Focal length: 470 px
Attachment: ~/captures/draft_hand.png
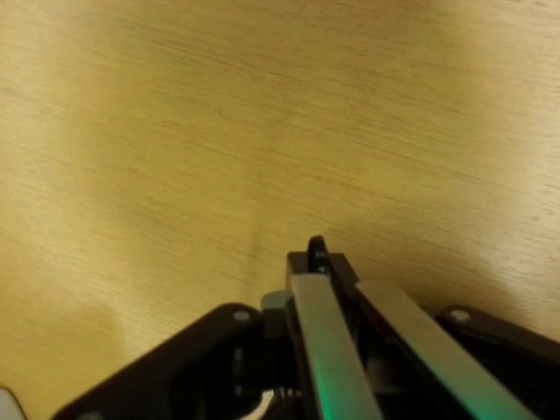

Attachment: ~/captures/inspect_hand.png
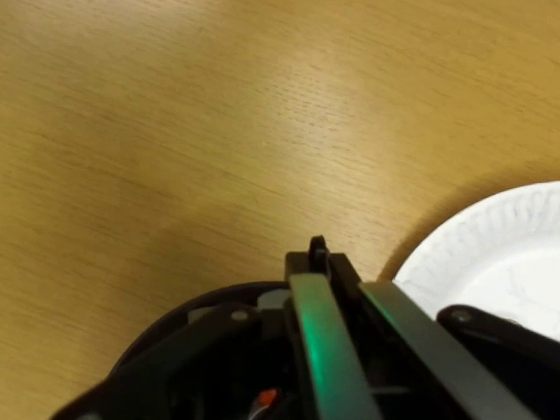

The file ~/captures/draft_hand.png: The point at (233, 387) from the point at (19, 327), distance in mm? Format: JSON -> {"estimate_mm": 342}
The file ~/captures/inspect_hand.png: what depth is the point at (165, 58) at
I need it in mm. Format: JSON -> {"estimate_mm": 274}
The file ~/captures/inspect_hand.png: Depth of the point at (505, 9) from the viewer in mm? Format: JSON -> {"estimate_mm": 303}
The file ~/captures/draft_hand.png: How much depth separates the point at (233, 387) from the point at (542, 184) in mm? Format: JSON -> {"estimate_mm": 156}
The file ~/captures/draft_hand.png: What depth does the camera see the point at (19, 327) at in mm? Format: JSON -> {"estimate_mm": 382}
